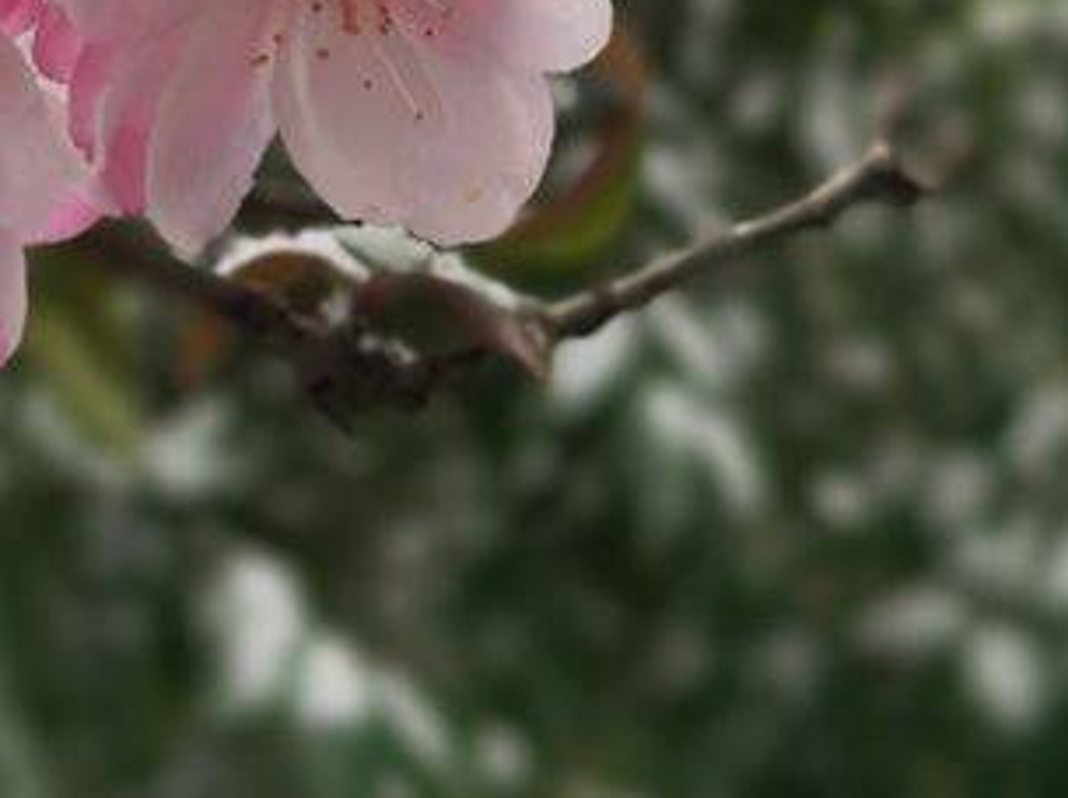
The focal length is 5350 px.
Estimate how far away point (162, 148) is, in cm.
36.8
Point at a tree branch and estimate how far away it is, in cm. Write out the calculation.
Pixel: (523, 330)
Edges: (96, 260), (929, 190)
Size in pixels = √((929 - 96)² + (260 - 190)²) = 836 px
Physical size ≈ 6.4 cm
Distance from the camera = focal length · physical size / size in pixels = 5350 · 6.4 / 836 = 41.0 cm
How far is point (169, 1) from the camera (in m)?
0.36
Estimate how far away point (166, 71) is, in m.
0.37
